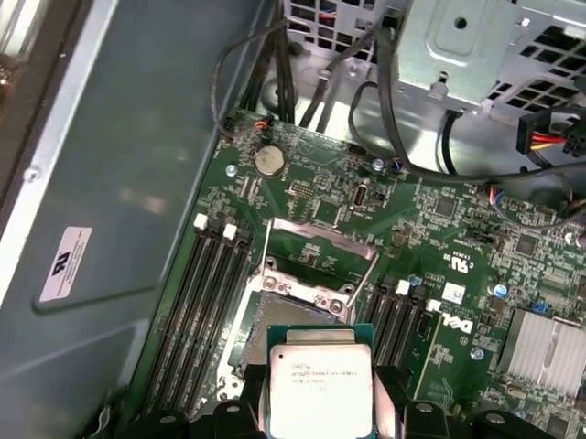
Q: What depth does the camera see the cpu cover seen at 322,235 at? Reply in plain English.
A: The z-distance from the camera to the cpu cover seen at 322,235 is 9.5 inches.
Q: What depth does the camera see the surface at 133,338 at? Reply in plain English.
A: The z-distance from the camera to the surface at 133,338 is 9.4 inches.
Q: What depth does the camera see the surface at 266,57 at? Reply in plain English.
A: The z-distance from the camera to the surface at 266,57 is 10.7 inches.
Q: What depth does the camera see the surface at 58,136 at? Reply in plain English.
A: The z-distance from the camera to the surface at 58,136 is 4.1 inches.
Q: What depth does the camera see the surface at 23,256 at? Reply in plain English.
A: The z-distance from the camera to the surface at 23,256 is 4.1 inches.
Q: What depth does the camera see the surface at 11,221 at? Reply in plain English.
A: The z-distance from the camera to the surface at 11,221 is 4.0 inches.
